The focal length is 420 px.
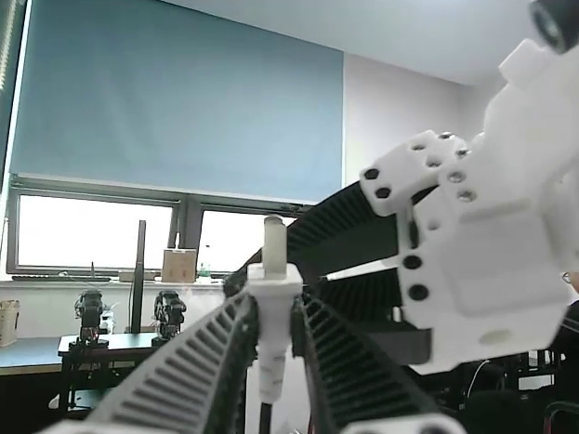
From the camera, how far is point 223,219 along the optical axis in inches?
88.26

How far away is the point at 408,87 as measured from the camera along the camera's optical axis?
269.4cm

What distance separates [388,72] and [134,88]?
153.3 centimetres

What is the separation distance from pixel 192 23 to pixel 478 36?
156.8 cm

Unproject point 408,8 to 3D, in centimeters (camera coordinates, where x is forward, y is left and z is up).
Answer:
(221.4, -61.9, 108.4)

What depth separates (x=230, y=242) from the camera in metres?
2.249

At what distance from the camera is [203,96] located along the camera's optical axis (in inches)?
81.85

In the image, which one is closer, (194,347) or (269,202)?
(194,347)

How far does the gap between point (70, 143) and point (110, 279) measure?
2.022 ft

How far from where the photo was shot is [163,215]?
2089 millimetres

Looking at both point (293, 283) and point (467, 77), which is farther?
point (467, 77)

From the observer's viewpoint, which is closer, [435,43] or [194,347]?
[194,347]

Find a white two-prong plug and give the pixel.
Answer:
[272,282]

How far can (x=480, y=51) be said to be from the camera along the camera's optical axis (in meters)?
2.509

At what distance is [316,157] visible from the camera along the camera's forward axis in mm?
2354

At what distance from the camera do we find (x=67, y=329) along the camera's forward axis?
5.796 ft

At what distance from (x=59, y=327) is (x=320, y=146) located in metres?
1.546

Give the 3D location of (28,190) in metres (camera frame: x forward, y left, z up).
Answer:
(1.816, 1.134, 0.113)
